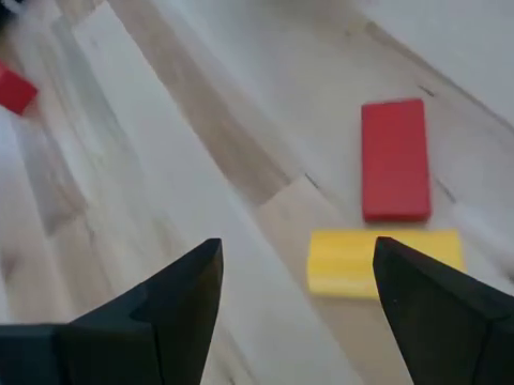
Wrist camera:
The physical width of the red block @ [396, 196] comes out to 0.029 m.
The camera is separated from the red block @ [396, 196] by 0.158 m.
